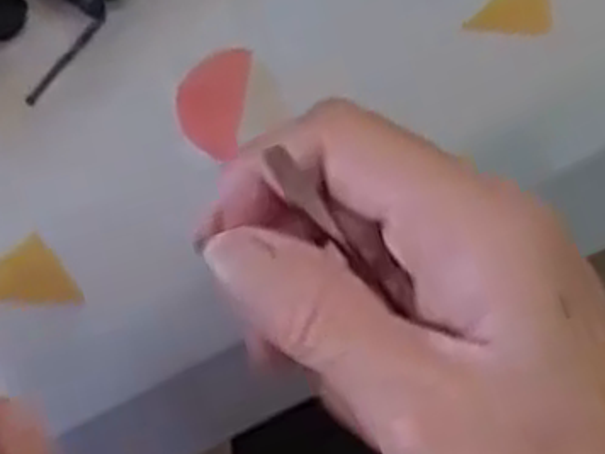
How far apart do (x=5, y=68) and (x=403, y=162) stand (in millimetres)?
160

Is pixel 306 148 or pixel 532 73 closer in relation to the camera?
pixel 306 148

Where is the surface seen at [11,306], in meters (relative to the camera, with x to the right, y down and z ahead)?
(-0.081, 0.022, 0.346)

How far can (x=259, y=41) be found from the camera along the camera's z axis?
0.385 m

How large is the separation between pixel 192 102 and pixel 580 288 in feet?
0.515

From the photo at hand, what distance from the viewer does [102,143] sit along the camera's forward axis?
0.369 metres

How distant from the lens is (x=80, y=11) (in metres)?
0.379

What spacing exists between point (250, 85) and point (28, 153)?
0.070 metres

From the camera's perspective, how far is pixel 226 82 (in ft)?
1.244

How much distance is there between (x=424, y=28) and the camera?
390 millimetres

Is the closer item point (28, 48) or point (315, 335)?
point (315, 335)

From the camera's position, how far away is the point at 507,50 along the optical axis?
0.385 meters

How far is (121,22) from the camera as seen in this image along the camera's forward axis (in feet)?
1.251

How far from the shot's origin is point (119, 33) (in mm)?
380

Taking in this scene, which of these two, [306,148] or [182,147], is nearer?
[306,148]

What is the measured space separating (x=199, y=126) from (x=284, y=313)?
12.2 cm

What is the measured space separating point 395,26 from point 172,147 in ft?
0.262

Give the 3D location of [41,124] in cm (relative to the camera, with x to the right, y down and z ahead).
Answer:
(-7.8, -3.0, 36.8)

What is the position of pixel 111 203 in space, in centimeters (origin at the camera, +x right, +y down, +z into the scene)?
(-5.6, -0.7, 36.4)

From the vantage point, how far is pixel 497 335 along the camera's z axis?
0.833 ft

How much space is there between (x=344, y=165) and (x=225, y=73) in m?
0.122
